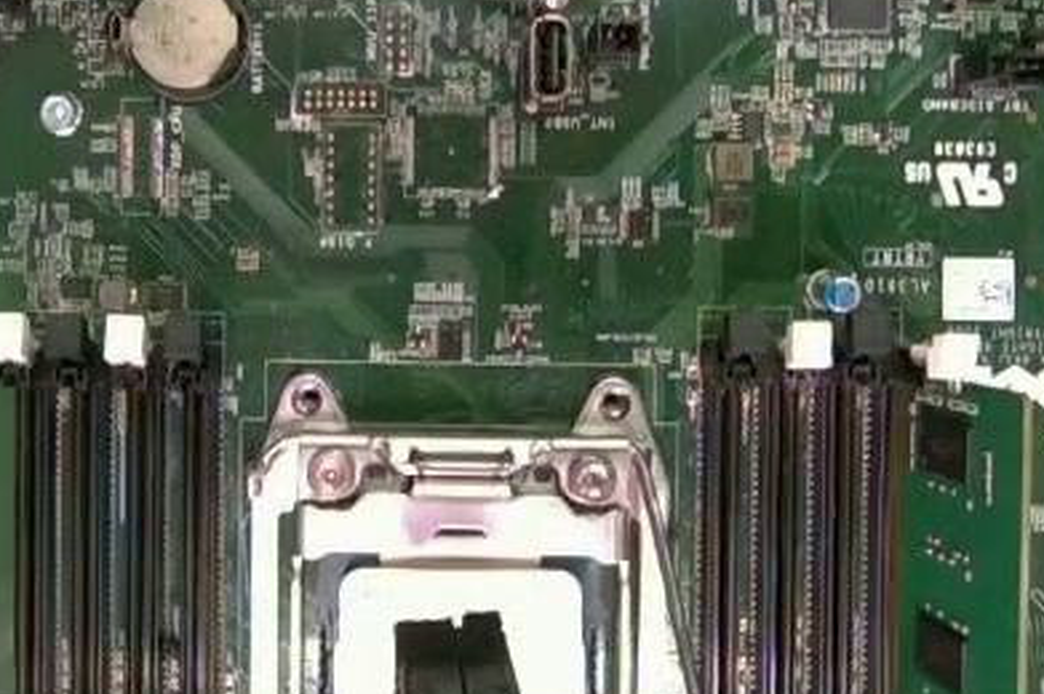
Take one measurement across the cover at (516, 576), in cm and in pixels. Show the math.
Physical size ≈ 7.6 cm
Endpoints: (253, 572), (675, 579)
Size in the image = √((675 - 253)² + (579 - 572)²) = 422 px
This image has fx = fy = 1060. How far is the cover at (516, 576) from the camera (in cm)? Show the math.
Distance from the camera = focal length · physical size / size in the image = 1060 · 7.6 / 422 = 19.1 cm
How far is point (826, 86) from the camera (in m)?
0.193
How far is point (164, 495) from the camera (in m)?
0.193
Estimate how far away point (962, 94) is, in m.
0.192
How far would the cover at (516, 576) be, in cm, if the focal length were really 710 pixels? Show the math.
Distance from the camera = focal length · physical size / size in the image = 710 · 7.6 / 422 = 12.8 cm
